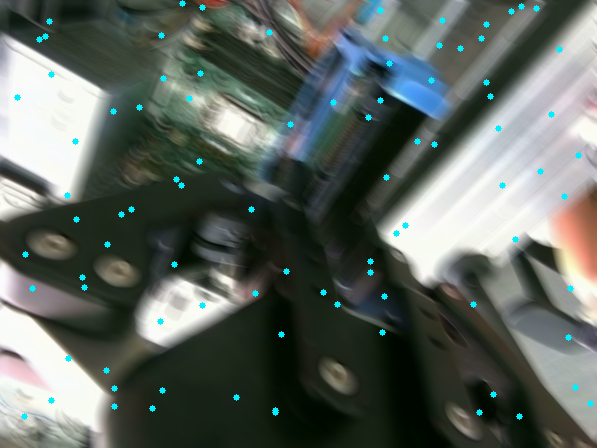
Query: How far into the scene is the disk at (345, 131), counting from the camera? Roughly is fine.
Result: approx. 5 in
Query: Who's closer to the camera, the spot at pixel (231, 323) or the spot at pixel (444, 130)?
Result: the spot at pixel (231, 323)
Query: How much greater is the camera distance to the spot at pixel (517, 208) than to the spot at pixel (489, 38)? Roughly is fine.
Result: approx. 7 in
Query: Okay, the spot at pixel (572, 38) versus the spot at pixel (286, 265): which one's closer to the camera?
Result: the spot at pixel (286, 265)
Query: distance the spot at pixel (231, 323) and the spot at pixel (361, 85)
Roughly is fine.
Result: approx. 4 in
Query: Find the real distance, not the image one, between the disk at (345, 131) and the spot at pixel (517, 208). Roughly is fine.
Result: approx. 18 in
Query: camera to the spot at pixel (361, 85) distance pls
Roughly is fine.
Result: approx. 5 in
